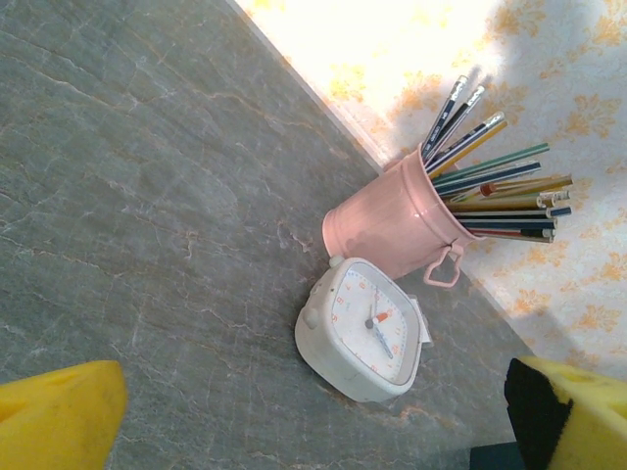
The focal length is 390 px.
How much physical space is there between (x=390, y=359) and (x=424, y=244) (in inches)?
3.68

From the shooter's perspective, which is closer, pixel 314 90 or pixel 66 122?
pixel 66 122

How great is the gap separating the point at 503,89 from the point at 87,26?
42.0cm

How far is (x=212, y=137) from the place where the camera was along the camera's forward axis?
12.65 inches

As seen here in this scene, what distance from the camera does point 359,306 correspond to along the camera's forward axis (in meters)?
0.288

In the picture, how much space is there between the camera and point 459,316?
47.8 centimetres

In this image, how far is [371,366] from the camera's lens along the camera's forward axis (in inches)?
10.47

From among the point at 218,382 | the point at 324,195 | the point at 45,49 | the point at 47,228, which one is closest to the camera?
the point at 47,228

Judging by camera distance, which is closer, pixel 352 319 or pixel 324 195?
pixel 352 319

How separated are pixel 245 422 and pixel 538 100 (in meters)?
0.452

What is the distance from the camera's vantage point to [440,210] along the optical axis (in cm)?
28.7

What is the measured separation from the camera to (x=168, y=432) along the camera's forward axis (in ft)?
0.635

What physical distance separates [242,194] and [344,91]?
0.850 ft

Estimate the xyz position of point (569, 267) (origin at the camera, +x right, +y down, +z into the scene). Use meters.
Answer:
(0.366, 0.045, 0.535)

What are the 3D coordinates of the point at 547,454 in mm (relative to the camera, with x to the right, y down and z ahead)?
(49, 45, 78)

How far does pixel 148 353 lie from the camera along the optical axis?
0.205m

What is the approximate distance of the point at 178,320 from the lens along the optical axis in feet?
0.740
